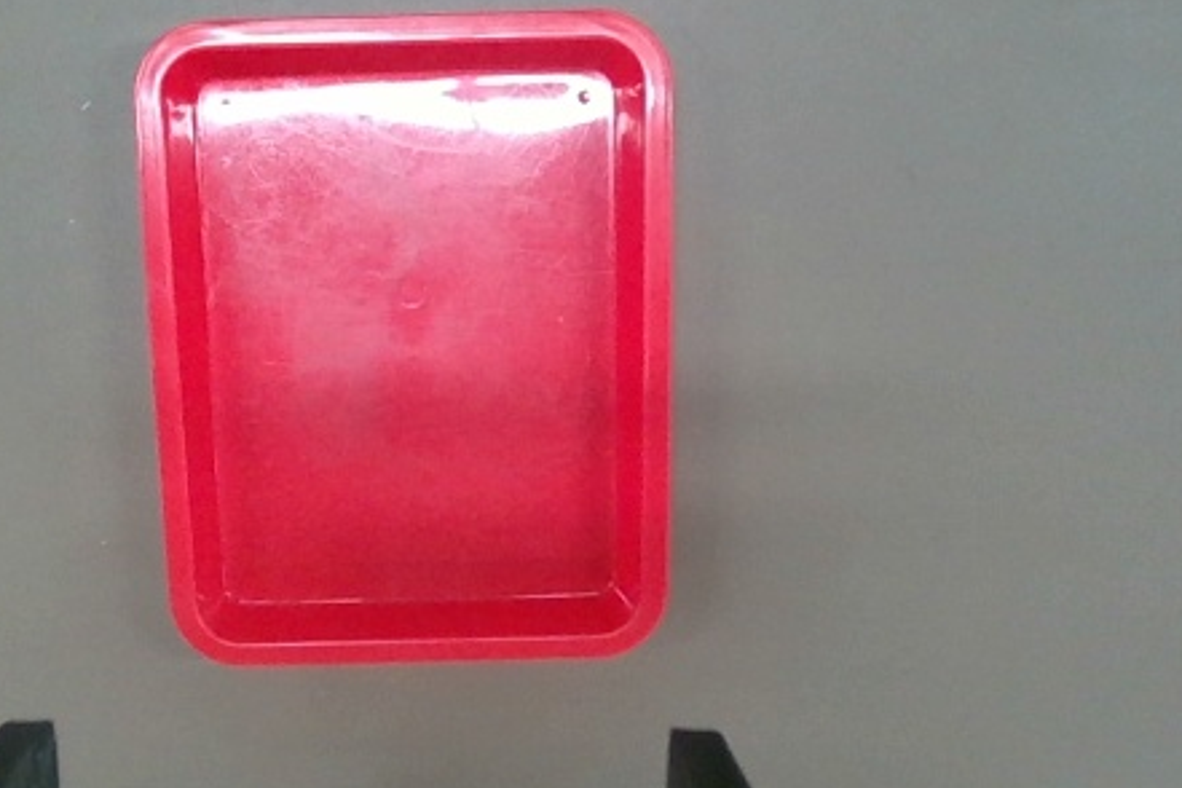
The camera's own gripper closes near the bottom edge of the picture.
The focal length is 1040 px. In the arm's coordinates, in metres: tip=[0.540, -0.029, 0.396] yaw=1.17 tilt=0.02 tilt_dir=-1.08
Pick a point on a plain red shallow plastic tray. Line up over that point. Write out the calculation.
Plain red shallow plastic tray: pixel (408, 215)
Spot straight below the gripper: (422, 388)
Gap right in the picture ≈ -0.005 m
Gap up in the picture ≈ 0.092 m
Picture right, in the arm's axes = (cos(yaw), sin(yaw)) = (cos(1.17), sin(1.17)) = (0.390, 0.921)
Picture up, in the arm's axes = (-sin(yaw), cos(yaw)) = (-0.921, 0.390)
Move = gap right × picture right + gap up × picture up = -0.005 × (0.390, 0.921) + 0.092 × (-0.921, 0.390) = (-0.087, 0.031) m
Goal = tip + move = (0.540, -0.029) + (-0.087, 0.031) = (0.453, 0.002) m
Distance to move = √((-0.087)² + 0.031²) = 0.092 m
Lined up before moving (within 0.02 m)? 0.092 ≥ 0.02, so no
